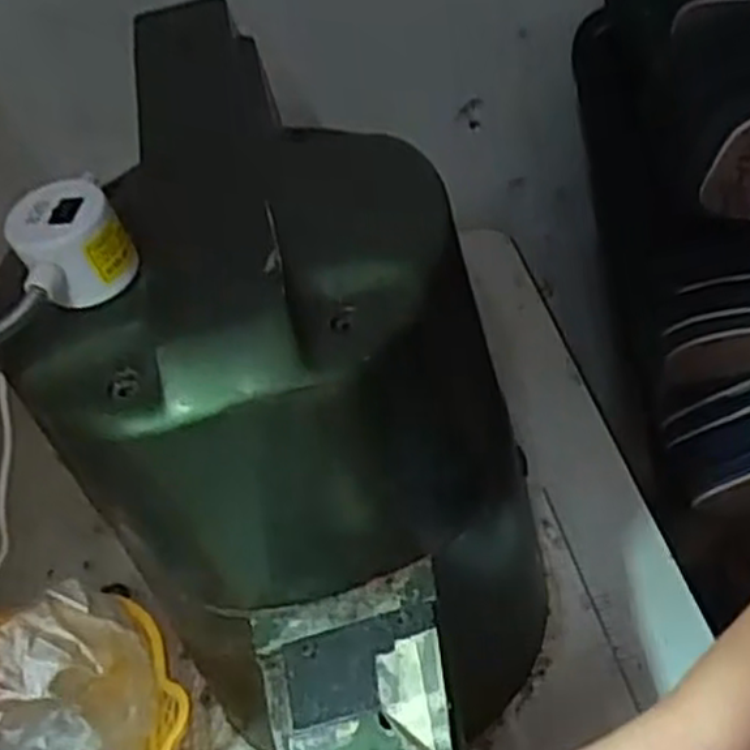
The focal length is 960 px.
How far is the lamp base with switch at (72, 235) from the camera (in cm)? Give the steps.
Edges: (42, 185), (96, 307)
Real size: about 5.1 cm
Size in the image = sqrt((96 - 42)^2 + (307 - 185)^2) = 133 px
Depth = focal length * real size / size in the image = 960 * 5.1 / 133 = 36.8 cm
